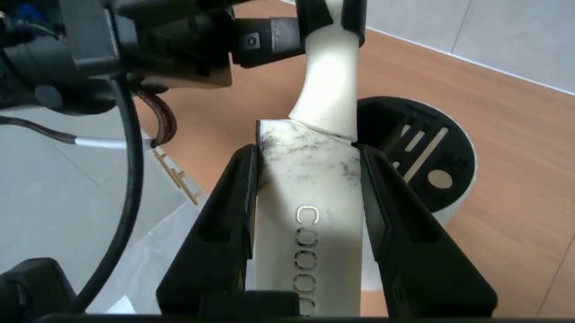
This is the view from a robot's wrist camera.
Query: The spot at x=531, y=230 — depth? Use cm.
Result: 41.4 cm.
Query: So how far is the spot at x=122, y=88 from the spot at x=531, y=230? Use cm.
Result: About 52.6 cm apart.
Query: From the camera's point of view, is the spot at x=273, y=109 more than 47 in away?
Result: no
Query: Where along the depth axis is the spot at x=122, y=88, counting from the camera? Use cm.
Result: I'd say 13.7 cm.
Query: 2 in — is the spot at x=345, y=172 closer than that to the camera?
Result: no
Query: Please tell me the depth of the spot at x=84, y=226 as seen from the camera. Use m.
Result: It's about 1.155 m away.
